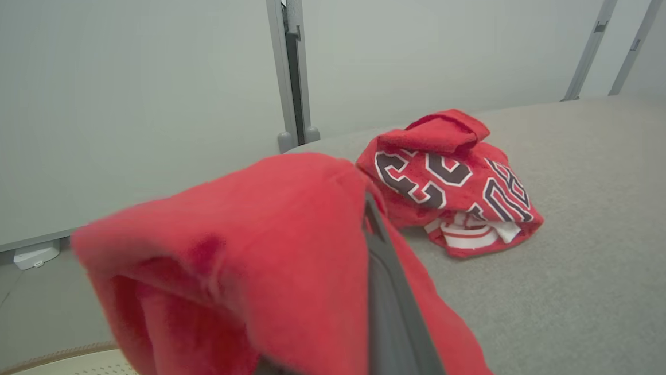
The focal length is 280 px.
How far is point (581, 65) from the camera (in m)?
1.014
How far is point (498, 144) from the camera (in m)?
0.440
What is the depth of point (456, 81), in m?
0.878
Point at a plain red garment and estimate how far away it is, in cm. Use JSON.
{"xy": [447, 182], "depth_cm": 24.9}
